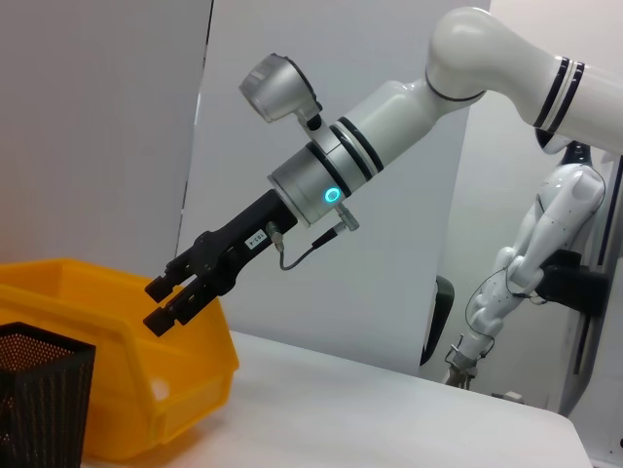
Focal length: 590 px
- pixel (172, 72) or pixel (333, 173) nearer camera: pixel (333, 173)
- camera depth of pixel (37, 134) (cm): 60
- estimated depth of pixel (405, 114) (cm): 54
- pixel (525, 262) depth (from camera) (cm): 193
